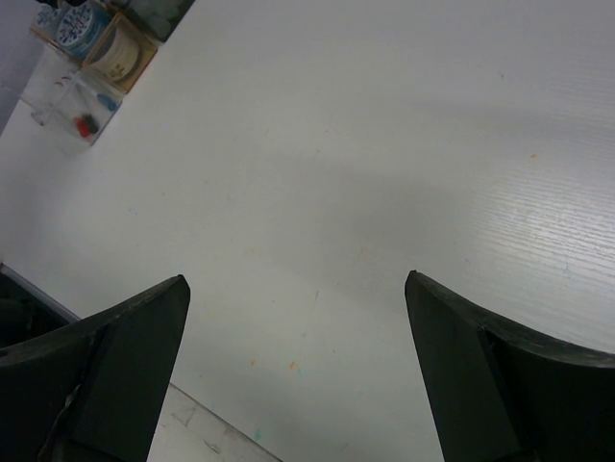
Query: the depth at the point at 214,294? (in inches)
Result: 14.0 inches
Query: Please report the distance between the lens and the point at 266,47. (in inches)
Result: 16.2 inches
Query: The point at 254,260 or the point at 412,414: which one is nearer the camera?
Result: the point at 412,414
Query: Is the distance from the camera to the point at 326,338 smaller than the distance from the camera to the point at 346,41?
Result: yes
